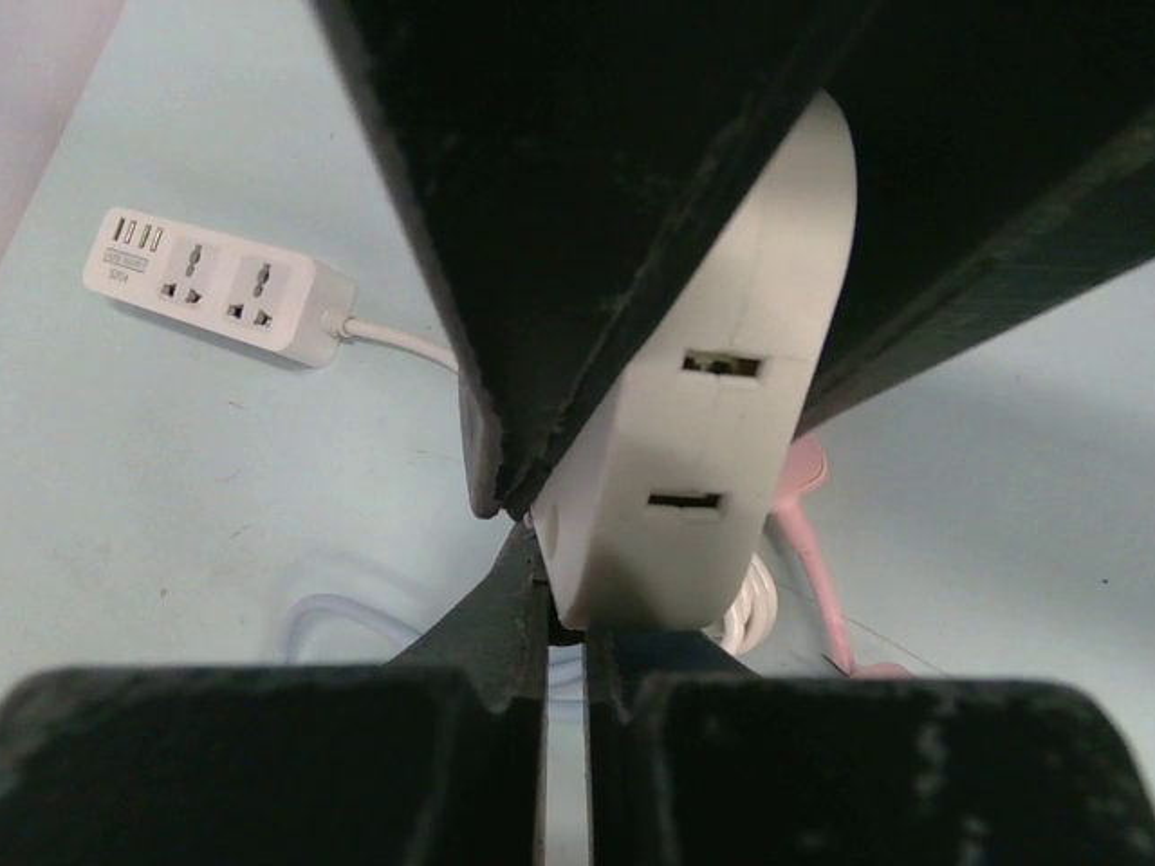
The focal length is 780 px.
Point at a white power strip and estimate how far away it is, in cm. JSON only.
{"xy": [217, 282], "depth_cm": 38.7}
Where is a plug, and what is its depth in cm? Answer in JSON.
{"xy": [695, 453], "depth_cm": 6.7}
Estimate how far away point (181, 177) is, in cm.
45.6
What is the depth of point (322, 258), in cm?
40.6
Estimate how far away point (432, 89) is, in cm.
3.5
